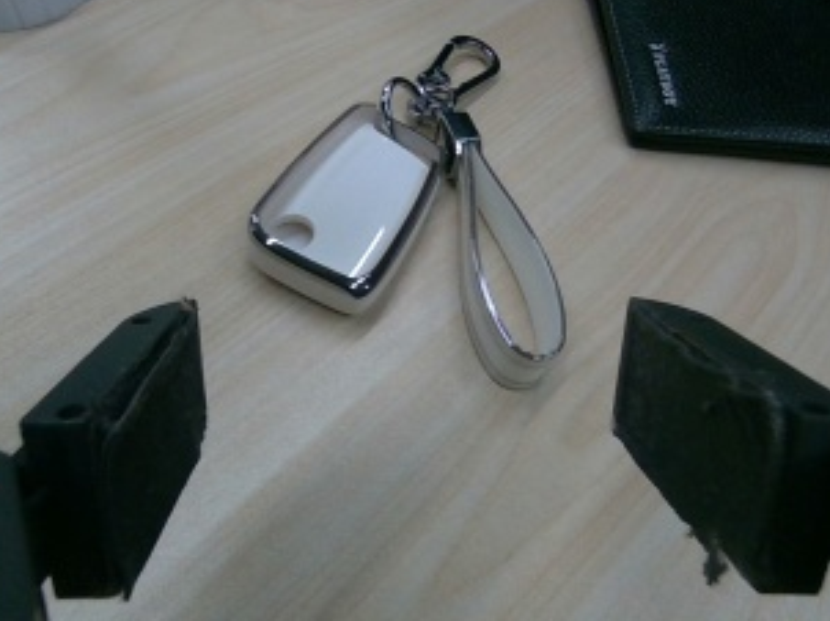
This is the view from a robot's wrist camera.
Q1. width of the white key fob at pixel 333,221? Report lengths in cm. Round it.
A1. Roughly 4 centimetres.

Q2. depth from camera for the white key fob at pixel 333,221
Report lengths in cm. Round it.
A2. Roughly 16 centimetres.

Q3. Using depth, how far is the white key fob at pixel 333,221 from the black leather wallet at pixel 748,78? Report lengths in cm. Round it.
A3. Roughly 16 centimetres.

